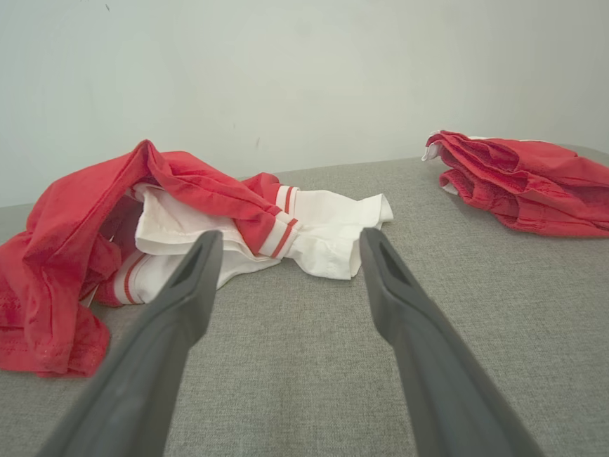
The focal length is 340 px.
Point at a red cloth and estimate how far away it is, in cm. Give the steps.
Location: (553, 194)
Endpoints: (555, 236), (572, 151)
Span in pixels = sqrt((572 - 555)**2 + (236 - 151)**2) = 87 px
True span ~ 6.5 cm
Depth = focal length * true span / span in pixels = 340 * 6.5 / 87 = 25.4 cm
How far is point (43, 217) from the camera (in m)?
0.214
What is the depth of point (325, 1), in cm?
49.9
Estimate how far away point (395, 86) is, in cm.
55.1
